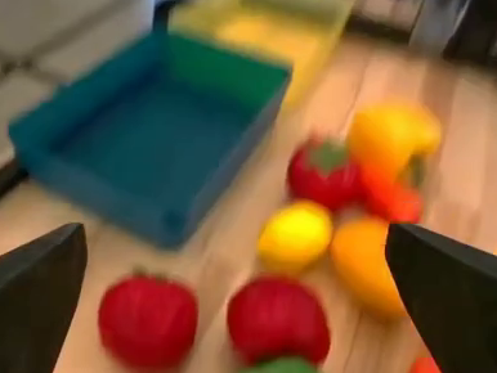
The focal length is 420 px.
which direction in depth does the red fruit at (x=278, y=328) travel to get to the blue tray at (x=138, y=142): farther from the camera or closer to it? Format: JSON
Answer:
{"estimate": "farther"}
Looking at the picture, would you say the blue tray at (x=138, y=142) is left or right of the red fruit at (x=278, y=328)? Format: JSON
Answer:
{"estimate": "left"}
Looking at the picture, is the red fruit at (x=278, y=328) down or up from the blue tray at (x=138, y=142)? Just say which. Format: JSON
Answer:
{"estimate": "down"}
